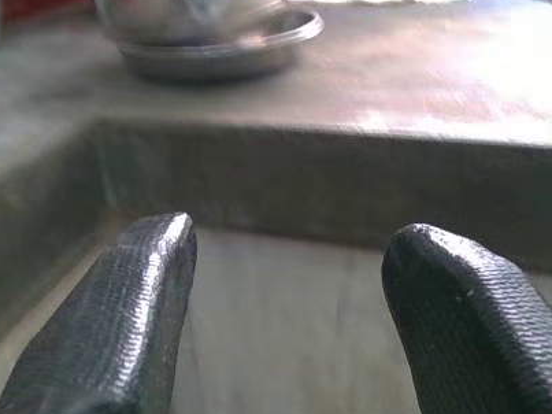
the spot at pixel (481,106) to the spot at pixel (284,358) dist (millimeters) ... 253
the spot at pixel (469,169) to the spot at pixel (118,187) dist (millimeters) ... 228
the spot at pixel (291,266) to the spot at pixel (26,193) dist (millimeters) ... 188
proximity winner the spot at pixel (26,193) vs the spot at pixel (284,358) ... spot at pixel (26,193)
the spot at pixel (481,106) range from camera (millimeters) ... 331
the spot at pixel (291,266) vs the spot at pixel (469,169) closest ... spot at pixel (469,169)
